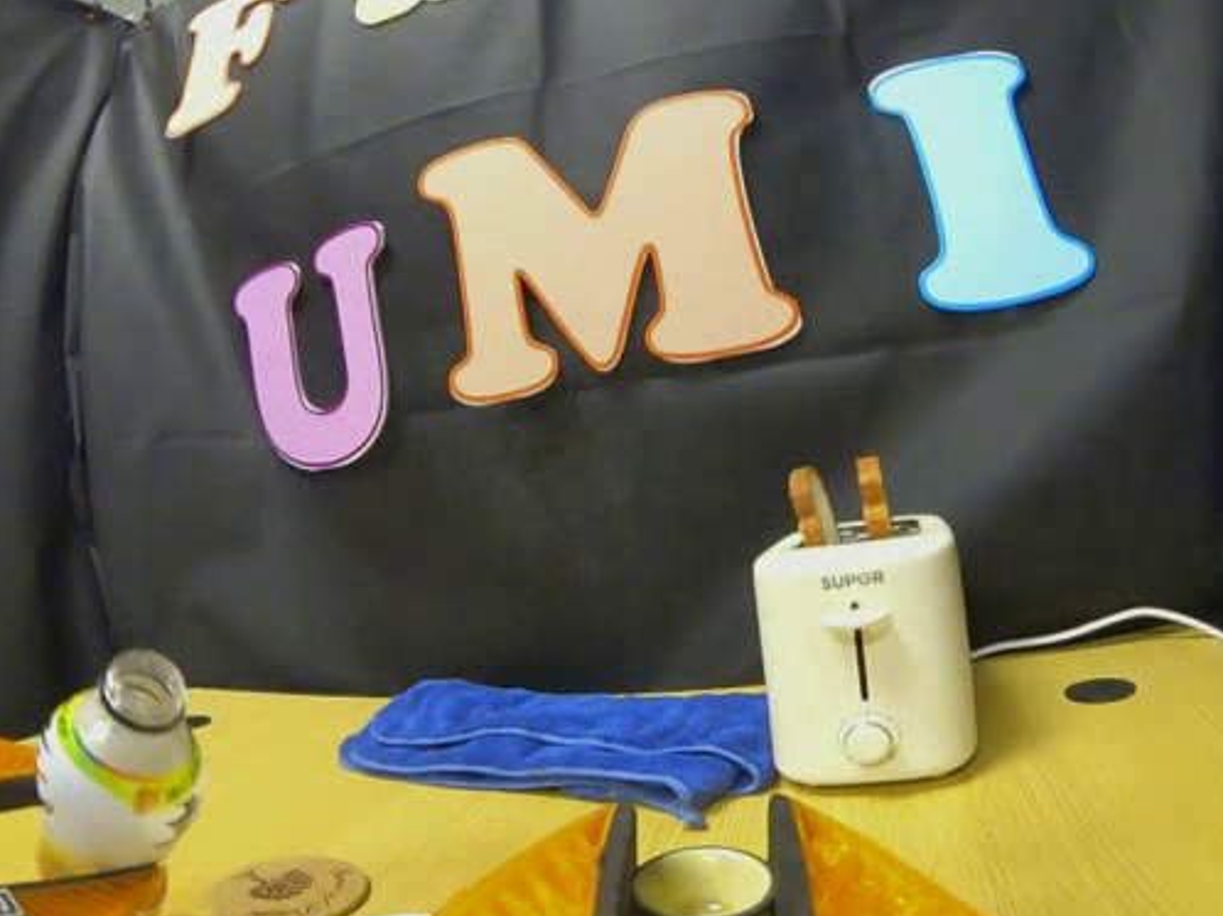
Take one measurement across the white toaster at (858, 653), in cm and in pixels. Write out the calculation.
Real size ≈ 12.0 cm
Opposite edges: (764, 663), (966, 642)
Size in pixels = √((966 - 764)² + (663 - 642)²) = 203 px
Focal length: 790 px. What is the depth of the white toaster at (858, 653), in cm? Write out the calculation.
Depth = focal length × real size / size in pixels = 790 × 12.0 / 203 = 46.7 cm
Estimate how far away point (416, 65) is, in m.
0.90
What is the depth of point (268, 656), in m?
0.90
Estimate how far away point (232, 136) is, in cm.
98.4
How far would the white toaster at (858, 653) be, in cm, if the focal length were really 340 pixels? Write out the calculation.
Depth = focal length × real size / size in pixels = 340 × 12.0 / 203 = 20.1 cm
